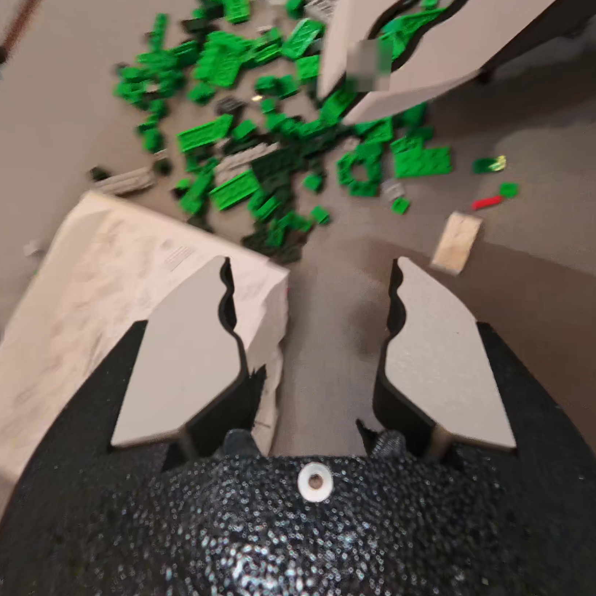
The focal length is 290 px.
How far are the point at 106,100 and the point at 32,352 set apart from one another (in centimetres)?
20.5

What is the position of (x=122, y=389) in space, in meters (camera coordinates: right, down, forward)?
(-0.041, 0.021, 0.073)

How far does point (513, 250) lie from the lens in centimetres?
16.3

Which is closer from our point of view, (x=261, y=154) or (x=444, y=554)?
(x=444, y=554)

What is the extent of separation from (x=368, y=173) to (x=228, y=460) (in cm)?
17.2

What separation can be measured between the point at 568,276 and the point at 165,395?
20.4cm

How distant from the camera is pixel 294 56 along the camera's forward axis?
198 millimetres

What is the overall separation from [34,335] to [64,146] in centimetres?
15.8

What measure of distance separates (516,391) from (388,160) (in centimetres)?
16.3

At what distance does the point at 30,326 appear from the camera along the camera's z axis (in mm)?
207

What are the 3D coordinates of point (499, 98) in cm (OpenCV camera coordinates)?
(12.9, -12.7, 17.1)

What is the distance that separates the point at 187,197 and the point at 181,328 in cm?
14.9

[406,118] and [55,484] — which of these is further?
[406,118]

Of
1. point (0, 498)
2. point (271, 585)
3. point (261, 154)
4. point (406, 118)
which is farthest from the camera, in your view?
point (0, 498)

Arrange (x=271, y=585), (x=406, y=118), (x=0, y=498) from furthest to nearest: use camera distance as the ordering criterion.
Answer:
1. (x=0, y=498)
2. (x=406, y=118)
3. (x=271, y=585)

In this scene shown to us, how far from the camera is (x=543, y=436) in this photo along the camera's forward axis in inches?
2.35

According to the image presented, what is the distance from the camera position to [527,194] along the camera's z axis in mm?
164

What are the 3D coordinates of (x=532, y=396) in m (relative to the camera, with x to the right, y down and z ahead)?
(0.055, 0.022, 0.067)

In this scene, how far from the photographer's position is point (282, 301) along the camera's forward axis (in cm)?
17.8

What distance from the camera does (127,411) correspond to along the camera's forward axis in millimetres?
68

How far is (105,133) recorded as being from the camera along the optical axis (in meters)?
0.239

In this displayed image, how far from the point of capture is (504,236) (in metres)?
0.165

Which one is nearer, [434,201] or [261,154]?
[434,201]
